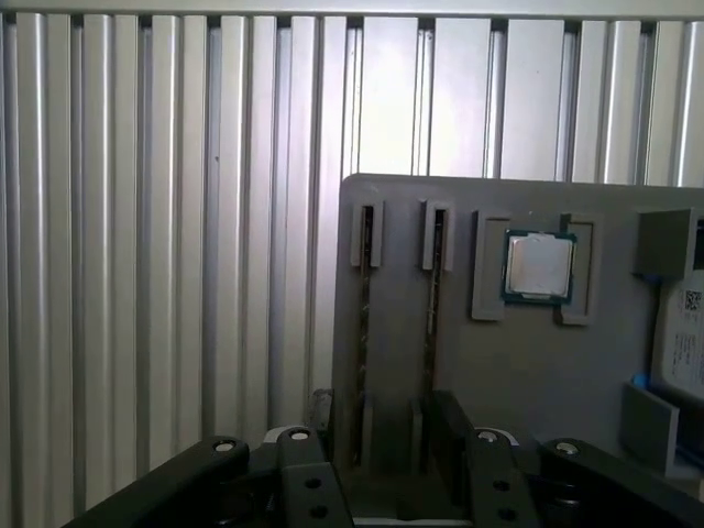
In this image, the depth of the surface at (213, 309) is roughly 25 centimeters.
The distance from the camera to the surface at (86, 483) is 26 centimeters.
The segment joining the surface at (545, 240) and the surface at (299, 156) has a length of 14 centimeters.
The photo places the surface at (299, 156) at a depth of 24 centimeters.
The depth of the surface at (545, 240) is 22 centimeters.
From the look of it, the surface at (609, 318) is 23 centimeters from the camera.
